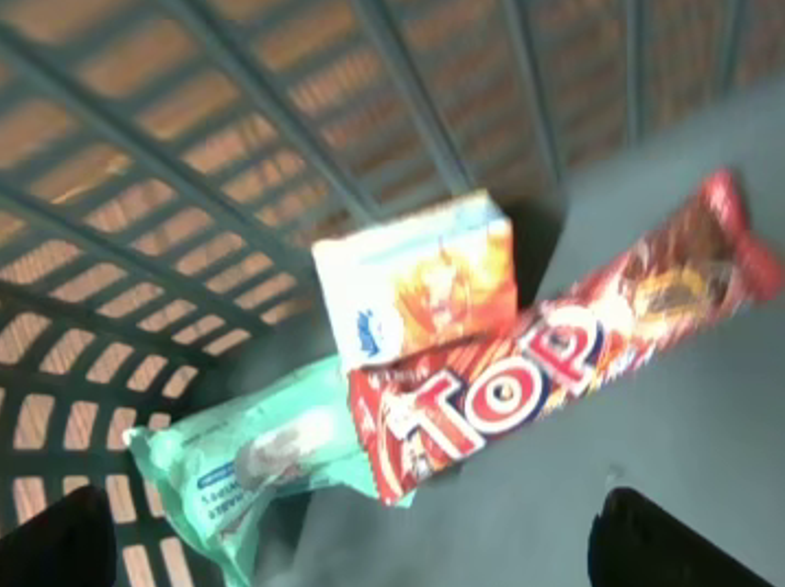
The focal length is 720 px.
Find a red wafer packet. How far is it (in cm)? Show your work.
Position in the image: (457, 395)
Endpoints: (363, 442), (748, 232)
Size in the image = sqrt((748 - 363)**2 + (442 - 232)**2) = 439 px
Real size ~ 17.1 cm
Depth = focal length * real size / size in the image = 720 * 17.1 / 439 = 28.0 cm
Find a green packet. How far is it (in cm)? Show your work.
Position in the image: (266, 447)
Endpoints: (168, 518), (360, 449)
Size in the image = sqrt((360 - 168)**2 + (518 - 449)**2) = 204 px
Real size ~ 8.5 cm
Depth = focal length * real size / size in the image = 720 * 8.5 / 204 = 30.0 cm
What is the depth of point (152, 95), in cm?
17.9
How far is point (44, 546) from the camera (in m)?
0.076
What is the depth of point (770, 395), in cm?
26.6
